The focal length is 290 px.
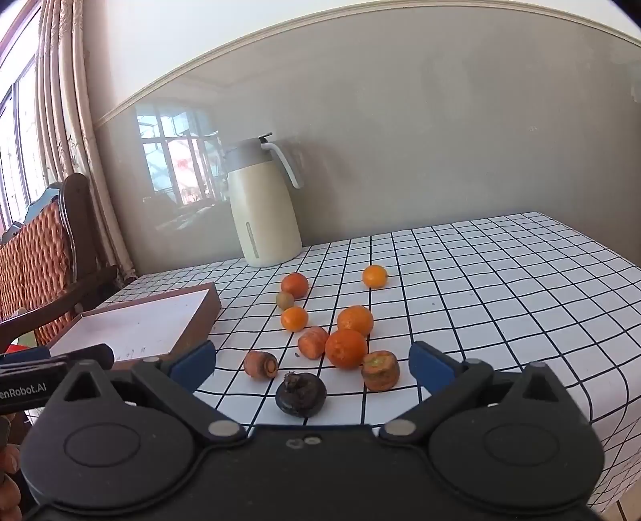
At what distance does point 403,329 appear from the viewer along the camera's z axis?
318 millimetres

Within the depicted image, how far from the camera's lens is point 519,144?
0.54m

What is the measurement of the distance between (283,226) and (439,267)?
32.7 centimetres

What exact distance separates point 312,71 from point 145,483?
743 millimetres

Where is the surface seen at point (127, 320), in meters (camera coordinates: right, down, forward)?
(-0.356, 0.091, 0.489)

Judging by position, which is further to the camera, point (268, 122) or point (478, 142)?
point (268, 122)

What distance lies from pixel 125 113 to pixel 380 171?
30.85 inches

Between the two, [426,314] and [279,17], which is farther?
[279,17]

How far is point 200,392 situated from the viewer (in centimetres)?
28.7

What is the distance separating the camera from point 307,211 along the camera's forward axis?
2.330ft

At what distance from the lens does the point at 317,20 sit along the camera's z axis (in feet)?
1.72

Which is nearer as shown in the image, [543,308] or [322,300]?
[543,308]

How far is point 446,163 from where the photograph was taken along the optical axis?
602 mm

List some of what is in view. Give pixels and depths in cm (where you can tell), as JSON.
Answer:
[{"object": "dark round fruit", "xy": [301, 394], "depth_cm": 22.9}, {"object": "small green-brown fruit", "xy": [284, 299]}]

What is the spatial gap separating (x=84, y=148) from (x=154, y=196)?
0.34m

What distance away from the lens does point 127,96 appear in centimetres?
68.5

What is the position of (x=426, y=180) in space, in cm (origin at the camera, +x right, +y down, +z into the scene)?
(25.6, -21.1, 62.6)

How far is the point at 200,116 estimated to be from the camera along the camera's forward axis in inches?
26.34
